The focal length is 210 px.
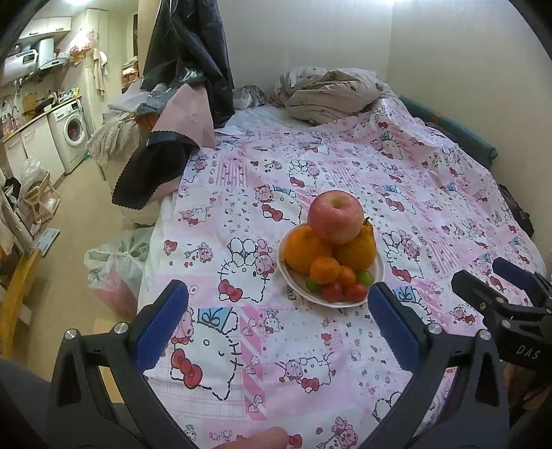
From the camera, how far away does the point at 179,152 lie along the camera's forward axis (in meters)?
0.479

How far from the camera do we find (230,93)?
70.6cm

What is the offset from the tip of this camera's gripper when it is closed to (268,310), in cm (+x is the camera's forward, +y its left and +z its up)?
(16.1, 1.3, -9.6)

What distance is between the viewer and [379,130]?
0.769m

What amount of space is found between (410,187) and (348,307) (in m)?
0.478

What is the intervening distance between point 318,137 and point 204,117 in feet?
1.507

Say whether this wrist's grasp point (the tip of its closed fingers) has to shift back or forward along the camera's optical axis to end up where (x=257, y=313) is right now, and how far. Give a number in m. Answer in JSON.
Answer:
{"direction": "forward", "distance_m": 0.155}

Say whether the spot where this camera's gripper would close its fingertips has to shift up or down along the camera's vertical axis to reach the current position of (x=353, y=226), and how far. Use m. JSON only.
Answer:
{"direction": "up", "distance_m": 0.027}

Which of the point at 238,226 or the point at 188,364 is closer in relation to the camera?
the point at 188,364

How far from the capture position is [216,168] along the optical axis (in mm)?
559

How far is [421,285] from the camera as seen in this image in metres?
0.336

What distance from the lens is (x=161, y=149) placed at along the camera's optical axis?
16.62 inches

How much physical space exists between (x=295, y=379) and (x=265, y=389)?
0.041 m

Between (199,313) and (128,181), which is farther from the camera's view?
(128,181)

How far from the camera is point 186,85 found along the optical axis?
588mm

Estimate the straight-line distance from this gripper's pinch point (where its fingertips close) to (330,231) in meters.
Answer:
0.170

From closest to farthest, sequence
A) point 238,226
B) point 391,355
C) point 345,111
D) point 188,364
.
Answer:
point 188,364, point 391,355, point 238,226, point 345,111

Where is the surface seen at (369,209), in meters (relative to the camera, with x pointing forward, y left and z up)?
(0.506, -0.234, 0.031)

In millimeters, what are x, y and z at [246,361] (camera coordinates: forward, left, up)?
(230, 40, -181)

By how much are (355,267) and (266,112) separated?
1.135 metres

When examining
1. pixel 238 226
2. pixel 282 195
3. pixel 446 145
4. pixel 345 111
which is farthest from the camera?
pixel 345 111

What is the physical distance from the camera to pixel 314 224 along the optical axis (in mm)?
297

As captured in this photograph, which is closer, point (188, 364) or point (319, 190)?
point (188, 364)

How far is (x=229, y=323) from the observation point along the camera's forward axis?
0.268 m

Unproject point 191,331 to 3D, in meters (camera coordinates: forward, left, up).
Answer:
(0.252, 0.120, -0.154)

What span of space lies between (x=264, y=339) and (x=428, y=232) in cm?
45.1

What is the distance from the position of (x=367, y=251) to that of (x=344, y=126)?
76.1 centimetres
